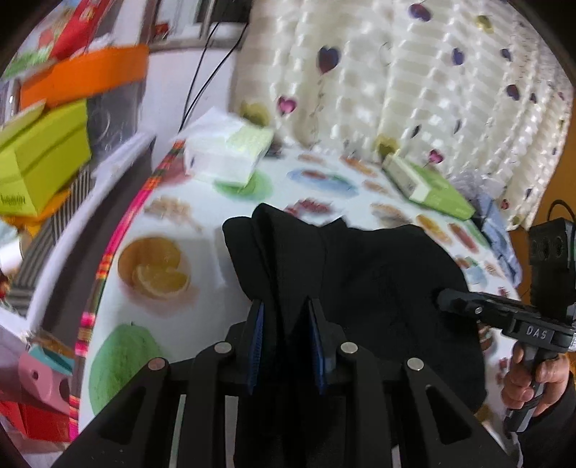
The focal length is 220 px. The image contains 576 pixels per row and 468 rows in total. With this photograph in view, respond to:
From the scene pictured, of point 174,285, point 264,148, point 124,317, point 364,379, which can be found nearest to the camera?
point 364,379

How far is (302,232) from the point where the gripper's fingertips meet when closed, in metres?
0.055

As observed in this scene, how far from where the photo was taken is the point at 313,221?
26.8cm

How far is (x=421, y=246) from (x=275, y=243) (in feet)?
0.571

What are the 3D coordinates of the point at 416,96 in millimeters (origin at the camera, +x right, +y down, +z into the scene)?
(317, -364, 366)

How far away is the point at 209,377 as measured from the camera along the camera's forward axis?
61mm

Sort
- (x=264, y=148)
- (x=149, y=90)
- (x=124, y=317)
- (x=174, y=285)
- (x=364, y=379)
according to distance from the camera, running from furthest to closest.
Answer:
(x=149, y=90) → (x=264, y=148) → (x=174, y=285) → (x=124, y=317) → (x=364, y=379)

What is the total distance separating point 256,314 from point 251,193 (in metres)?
0.205

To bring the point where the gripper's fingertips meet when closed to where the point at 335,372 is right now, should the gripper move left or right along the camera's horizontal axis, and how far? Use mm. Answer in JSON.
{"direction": "right", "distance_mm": 18}

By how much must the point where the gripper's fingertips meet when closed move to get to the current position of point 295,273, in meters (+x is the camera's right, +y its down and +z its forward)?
(0.007, -0.019, 0.006)

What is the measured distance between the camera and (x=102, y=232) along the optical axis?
10.87 inches

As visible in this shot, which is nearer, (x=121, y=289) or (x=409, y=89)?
(x=121, y=289)

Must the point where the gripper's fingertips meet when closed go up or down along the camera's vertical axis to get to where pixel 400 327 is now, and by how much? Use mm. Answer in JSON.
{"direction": "down", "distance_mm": 25}

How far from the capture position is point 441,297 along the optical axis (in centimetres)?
15.6

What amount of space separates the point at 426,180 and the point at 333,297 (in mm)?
414

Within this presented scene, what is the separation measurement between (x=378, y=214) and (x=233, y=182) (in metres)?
0.223

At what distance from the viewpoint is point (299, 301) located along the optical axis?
12.8cm

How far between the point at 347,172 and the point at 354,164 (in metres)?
0.063

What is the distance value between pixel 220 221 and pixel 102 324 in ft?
0.521

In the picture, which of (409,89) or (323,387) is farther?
(409,89)

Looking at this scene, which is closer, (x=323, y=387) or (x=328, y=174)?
(x=323, y=387)

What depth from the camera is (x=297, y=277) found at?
13.5 cm

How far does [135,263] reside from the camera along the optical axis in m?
0.168

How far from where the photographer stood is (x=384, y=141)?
47.7cm

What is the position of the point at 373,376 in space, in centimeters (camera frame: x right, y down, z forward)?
(3.0, 4.2, 6.1)

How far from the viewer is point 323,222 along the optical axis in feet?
0.892

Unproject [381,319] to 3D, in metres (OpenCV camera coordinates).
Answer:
(0.071, 0.052, 0.145)
